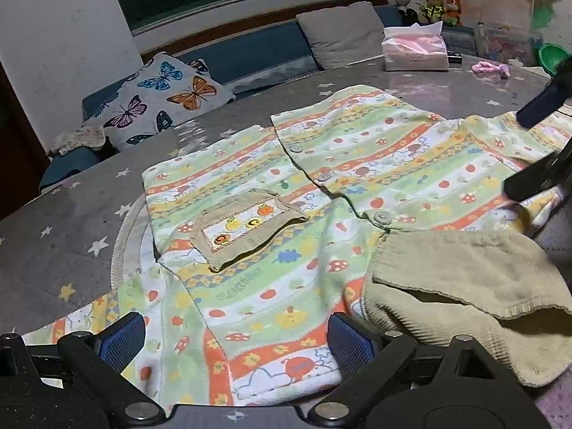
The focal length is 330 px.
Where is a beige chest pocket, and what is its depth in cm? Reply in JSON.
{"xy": [248, 233], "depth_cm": 24.3}
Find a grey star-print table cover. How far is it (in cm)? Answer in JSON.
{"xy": [29, 255], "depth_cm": 34.0}
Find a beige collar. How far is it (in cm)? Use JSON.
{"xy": [476, 294], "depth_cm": 13.6}
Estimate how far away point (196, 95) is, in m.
1.414
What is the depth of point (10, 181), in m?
1.787
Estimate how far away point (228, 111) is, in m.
0.507
